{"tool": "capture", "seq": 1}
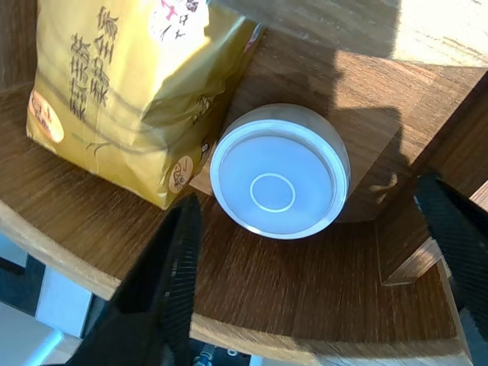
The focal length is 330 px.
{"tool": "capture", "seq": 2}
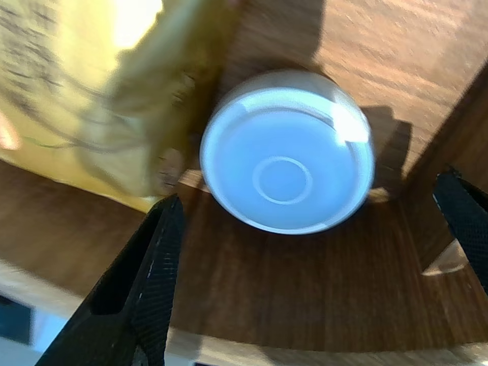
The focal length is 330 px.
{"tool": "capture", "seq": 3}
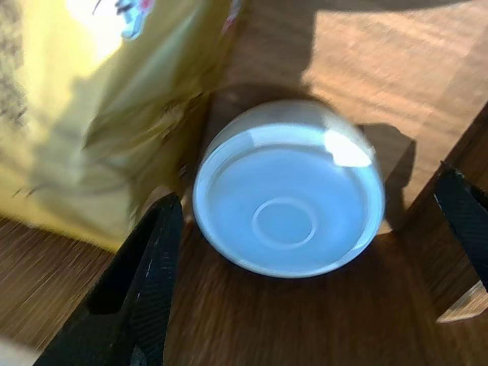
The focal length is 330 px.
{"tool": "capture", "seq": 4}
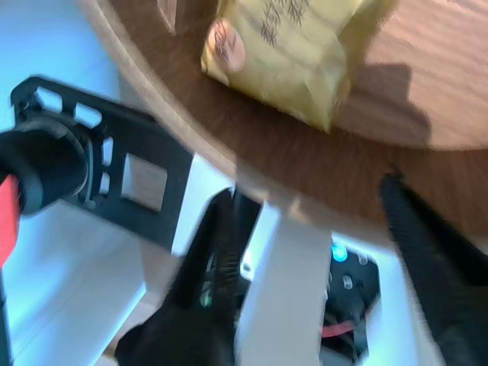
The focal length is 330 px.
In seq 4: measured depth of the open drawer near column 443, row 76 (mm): 212
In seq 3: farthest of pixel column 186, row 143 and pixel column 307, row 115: pixel column 186, row 143
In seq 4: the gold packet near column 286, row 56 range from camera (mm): 185
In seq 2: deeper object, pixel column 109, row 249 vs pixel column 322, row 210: pixel column 109, row 249
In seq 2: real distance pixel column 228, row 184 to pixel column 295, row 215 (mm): 36
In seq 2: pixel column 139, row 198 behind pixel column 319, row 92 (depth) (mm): 31
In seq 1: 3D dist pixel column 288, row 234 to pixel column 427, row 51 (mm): 130
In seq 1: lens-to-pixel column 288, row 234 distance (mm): 196
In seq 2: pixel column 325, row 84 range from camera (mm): 148
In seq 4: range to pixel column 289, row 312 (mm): 213
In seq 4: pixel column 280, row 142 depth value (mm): 221
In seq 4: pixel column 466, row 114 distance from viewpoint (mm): 220
